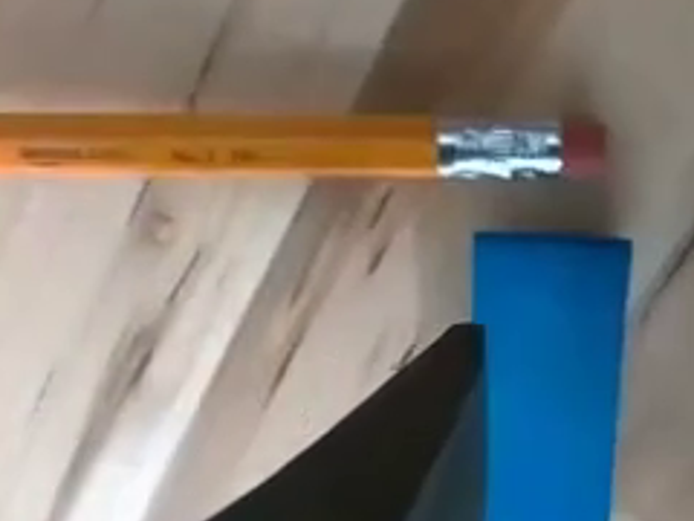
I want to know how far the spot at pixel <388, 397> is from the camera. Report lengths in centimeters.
8.6 centimeters
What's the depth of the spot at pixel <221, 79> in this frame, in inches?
4.4 inches
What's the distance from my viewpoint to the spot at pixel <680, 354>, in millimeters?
115 millimeters
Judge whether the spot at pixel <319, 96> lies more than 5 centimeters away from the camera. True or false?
True
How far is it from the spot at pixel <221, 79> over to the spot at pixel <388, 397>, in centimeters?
4.5 centimeters
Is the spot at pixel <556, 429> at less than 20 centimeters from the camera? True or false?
True
